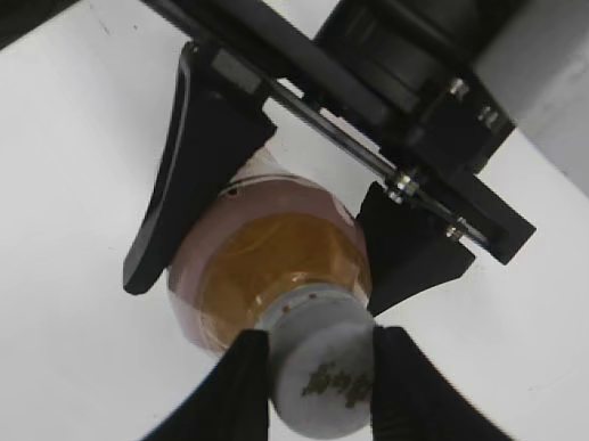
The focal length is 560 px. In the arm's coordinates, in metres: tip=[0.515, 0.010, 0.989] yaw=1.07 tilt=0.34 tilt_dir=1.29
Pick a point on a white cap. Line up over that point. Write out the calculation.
White cap: pixel (325, 380)
Where the gripper would land: (324, 369)
Error right in the picture: about -0.001 m
Error up in the picture: about 0.000 m
Picture right, in the arm's axes = (cos(yaw), sin(yaw)) = (cos(1.07), sin(1.07)) = (0.480, 0.877)
Picture up, in the arm's axes = (-sin(yaw), cos(yaw)) = (-0.877, 0.480)
Move = error right * picture right + error up * picture up = -0.001 * (0.480, 0.877) + 0.000 * (-0.877, 0.480) = (0.000, -0.001) m
New position = tip + move = (0.515, 0.010) + (0.000, -0.001) = (0.515, 0.009) m
Length of the move = sqrt(0.000^2 + (-0.001)^2) = 0.001 m
Lined up before the move (within 0.02 m)? 0.001 < 0.02, so yes
